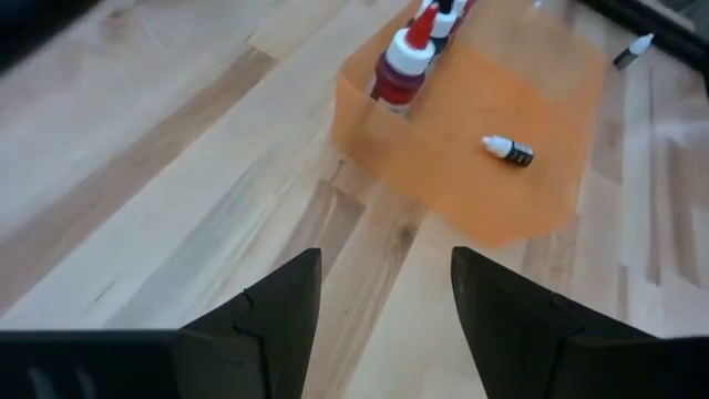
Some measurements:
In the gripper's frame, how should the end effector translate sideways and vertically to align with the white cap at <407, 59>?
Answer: Move 0.020 meters to the right and 0.063 meters up.
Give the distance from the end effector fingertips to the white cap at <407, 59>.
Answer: Close to 0.156 meters.
